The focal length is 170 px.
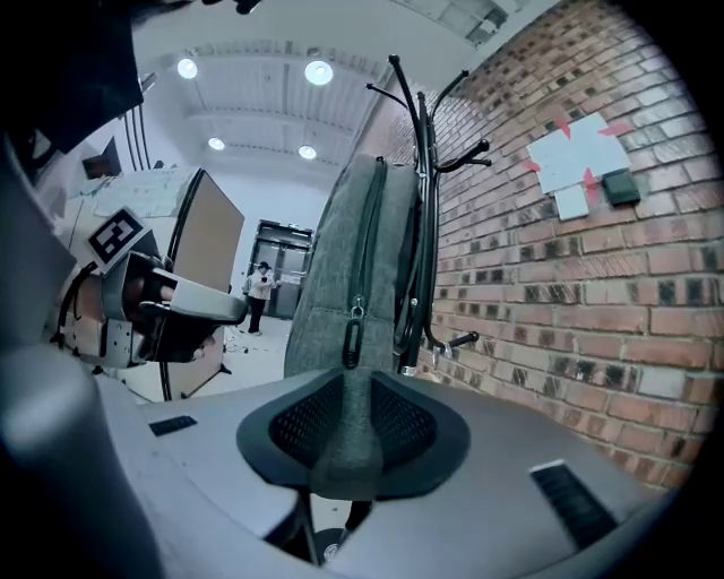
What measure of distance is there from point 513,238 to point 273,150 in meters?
6.670

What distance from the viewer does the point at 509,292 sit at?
424 millimetres

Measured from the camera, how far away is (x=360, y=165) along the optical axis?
0.544ft

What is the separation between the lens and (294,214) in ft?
15.804

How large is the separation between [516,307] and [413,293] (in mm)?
400

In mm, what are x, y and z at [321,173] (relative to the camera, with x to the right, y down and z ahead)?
(-1220, -3790, 5029)

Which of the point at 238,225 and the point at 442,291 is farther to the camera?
the point at 238,225

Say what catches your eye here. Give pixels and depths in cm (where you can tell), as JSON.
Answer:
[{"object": "black coat stand", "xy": [421, 170], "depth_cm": 29.0}, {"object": "person", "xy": [261, 293]}]

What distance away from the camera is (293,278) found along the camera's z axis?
499.7 cm

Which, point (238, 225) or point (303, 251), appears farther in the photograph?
point (303, 251)

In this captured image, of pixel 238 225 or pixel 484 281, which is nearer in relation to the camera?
pixel 484 281

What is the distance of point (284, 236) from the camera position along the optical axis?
15.876 ft

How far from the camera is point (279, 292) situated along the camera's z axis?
16.019 ft

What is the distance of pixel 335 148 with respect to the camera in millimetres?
4293

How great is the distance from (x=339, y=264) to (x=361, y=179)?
97 millimetres

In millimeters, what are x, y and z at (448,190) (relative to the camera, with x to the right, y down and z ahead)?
(450, -481, 727)

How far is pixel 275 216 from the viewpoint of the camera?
15.203 feet

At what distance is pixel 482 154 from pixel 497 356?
800 mm
